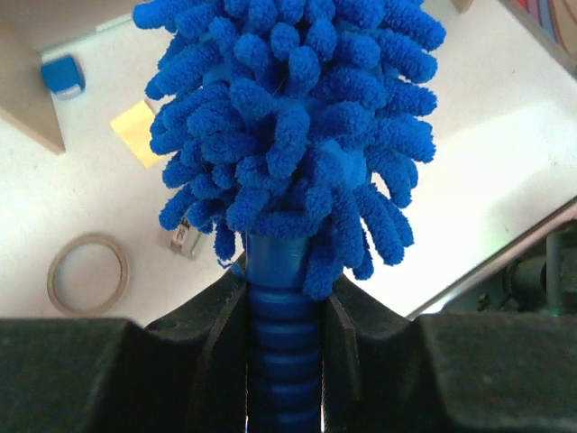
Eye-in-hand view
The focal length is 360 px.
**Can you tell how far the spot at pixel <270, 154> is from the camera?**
9.0 cm

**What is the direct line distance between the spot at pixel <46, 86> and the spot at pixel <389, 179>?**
51.6 cm

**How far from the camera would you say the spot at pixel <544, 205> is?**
42.8 cm

